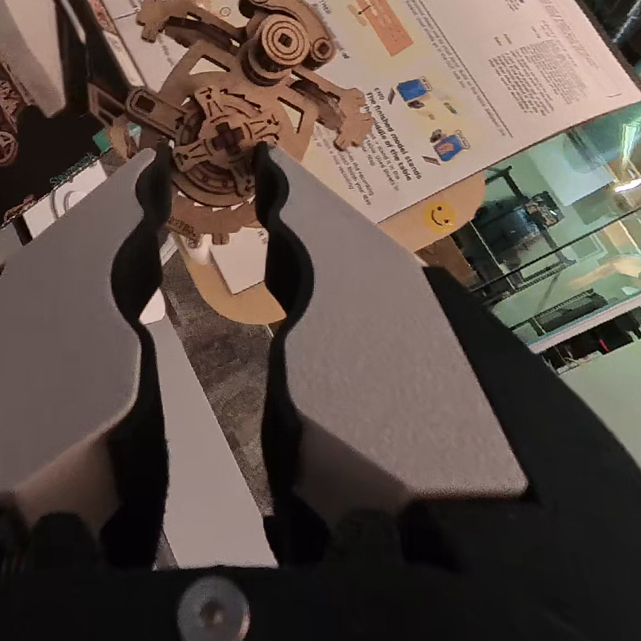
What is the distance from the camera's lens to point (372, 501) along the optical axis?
0.237 feet

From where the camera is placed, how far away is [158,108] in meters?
0.141

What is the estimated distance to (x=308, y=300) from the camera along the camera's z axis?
0.298ft

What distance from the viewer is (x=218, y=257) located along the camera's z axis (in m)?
0.436

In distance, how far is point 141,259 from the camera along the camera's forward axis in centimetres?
9.8

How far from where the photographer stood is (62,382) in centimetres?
7.4

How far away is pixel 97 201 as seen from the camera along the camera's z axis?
0.336 feet
